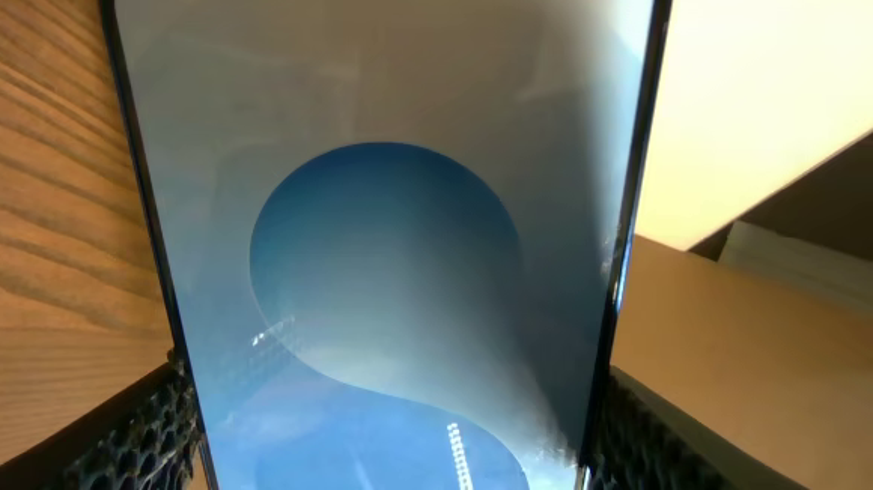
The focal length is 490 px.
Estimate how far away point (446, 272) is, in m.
0.080
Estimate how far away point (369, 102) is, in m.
0.072
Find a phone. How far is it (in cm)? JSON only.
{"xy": [386, 99], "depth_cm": 7.1}
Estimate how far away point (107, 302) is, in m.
0.242
